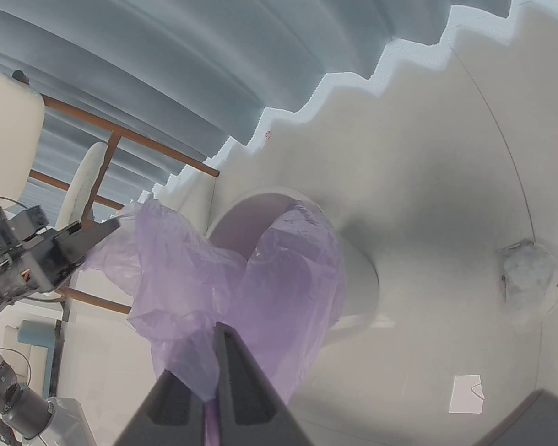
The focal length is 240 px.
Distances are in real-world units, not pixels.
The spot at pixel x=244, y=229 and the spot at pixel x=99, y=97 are 60.7cm apart.
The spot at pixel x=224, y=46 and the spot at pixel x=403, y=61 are 39.8cm apart.
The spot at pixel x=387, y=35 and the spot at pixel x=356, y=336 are 63.1cm apart.
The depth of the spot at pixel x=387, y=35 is 45.6cm.
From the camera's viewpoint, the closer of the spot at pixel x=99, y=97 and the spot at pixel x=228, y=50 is the spot at pixel x=228, y=50.
